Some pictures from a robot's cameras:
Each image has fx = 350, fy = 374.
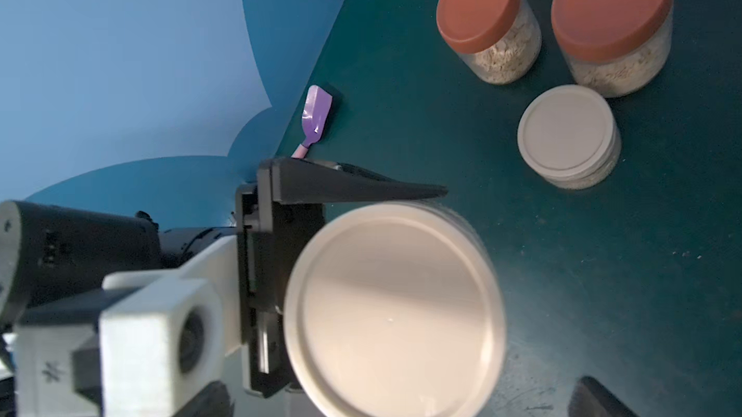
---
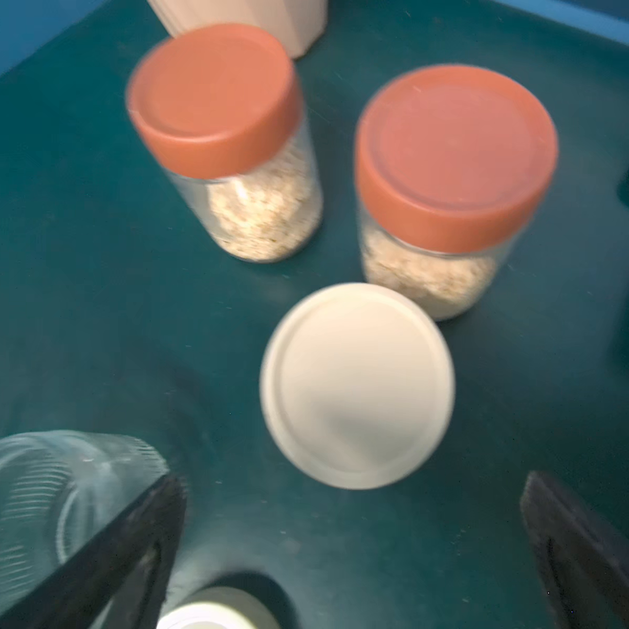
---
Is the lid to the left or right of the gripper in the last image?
Right.
